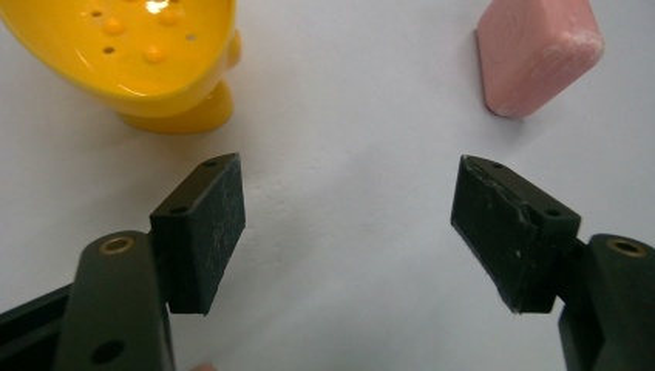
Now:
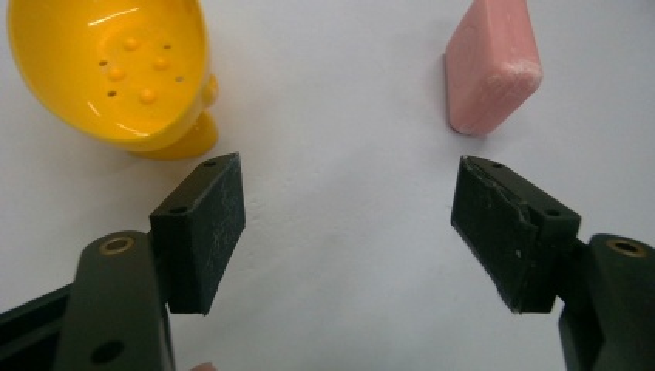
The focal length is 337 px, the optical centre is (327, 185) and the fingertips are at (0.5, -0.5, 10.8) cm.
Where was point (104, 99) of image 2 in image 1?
[100, 56]
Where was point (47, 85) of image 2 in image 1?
[29, 28]
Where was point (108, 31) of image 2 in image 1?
out of view
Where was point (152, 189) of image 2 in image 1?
[159, 169]
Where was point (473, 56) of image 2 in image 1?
[520, 27]
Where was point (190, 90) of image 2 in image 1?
[206, 49]
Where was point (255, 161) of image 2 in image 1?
[276, 138]
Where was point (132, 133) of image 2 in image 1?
[136, 96]
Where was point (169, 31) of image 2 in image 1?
out of view
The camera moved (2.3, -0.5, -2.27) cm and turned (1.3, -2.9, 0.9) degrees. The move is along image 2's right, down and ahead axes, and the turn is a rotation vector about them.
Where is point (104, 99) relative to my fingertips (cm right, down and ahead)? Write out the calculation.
Match in image 1: (100, 56)
Lens distortion: small
With the camera's turn undone = (100, 56) rotated by (-1.3, 2.9, -0.9) degrees = (124, 72)
Shift in y = 72 - 99 = -27 px
Pixels from centre = 72 - 185 = -113 px
Depth = (focal length * move down - pixels from centre * move ahead) / shift = (337 * (-0.5) - (-113) * (-2.27)) / (-27) = (-168.5 - 256.51) / (-27) = -425.01 / (-27) = 15.7 cm
Right of the camera = (x - centre x) * depth / focal length = (104 - 327) * 15.7 / 337 = -10.4 cm
Down from the camera = (y - centre y) * depth / focal length = (99 - 185) * 15.7 / 337 = -4.0 cm
From the fingertips = (right, down, depth) - fingertips = (-10.4, -4.0, 15.7) - (0.5, -0.5, 10.8) = (-10.9, -3.5, 4.9) cm
Would closing now pinch that exact spot? no
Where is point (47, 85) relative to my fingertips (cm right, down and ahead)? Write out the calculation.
Match in image 1: (29, 28)
Lens distortion: small
With the camera's turn undone = (29, 28) rotated by (-1.3, 2.9, -0.9) degrees = (59, 48)
Shift in y = 48 - 85 = -37 px
Pixels from centre = 48 - 185 = -137 px
Depth = (focal length * move down - pixels from centre * move ahead) / shift = (337 * (-0.5) - (-137) * (-2.27)) / (-37) = (-168.5 - 310.99) / (-37) = -479.49 / (-37) = 13.0 cm
Right of the camera ≈ -11.0 cm
Down from the camera ≈ -3.9 cm
From the fingertips = (right, down, depth) - fingertips = (-11.0, -3.9, 13.0) - (0.5, -0.5, 10.8) = (-11.5, -3.4, 2.2) cm
Would closing now pinch that exact spot? no
